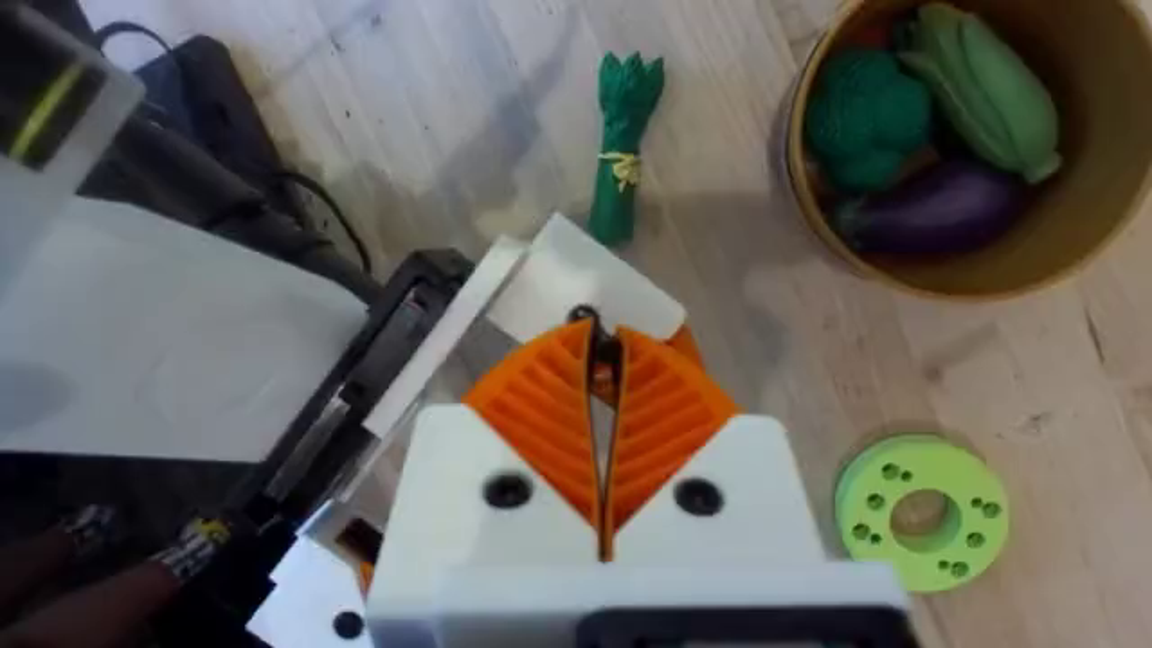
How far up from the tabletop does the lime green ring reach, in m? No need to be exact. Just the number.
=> 0.02
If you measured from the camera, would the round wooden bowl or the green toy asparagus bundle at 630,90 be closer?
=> round wooden bowl
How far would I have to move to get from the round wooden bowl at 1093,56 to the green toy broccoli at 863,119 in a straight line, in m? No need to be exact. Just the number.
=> 0.09
